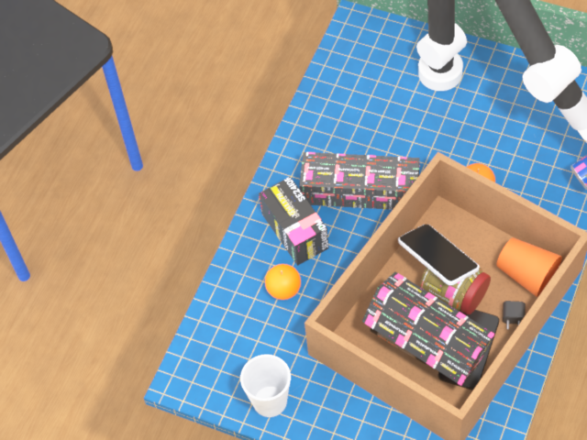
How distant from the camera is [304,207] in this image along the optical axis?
240.1 centimetres

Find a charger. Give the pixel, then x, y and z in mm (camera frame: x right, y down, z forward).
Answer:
(513, 313), at (371, 157, 2321)

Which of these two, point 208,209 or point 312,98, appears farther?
point 208,209

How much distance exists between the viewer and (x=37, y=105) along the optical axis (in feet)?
9.27

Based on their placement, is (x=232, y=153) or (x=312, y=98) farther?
(x=232, y=153)

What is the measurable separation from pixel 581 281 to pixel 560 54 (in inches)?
39.02

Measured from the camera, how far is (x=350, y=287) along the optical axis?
2308mm

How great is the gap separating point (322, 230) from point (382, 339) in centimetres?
21.4

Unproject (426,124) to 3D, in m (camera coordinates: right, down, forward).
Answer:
(0.249, -0.179, 2.565)

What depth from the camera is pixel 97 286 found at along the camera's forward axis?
312.5cm

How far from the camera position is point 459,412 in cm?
213.6

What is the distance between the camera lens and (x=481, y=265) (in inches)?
94.52

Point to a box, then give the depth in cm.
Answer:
(427, 327), 219.7 cm

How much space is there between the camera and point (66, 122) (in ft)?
11.05

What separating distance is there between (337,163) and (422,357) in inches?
16.47

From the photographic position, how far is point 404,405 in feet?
7.34

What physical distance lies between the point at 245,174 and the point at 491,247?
0.97 meters

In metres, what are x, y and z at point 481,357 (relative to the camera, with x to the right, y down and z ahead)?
(0.308, 0.225, 2.246)
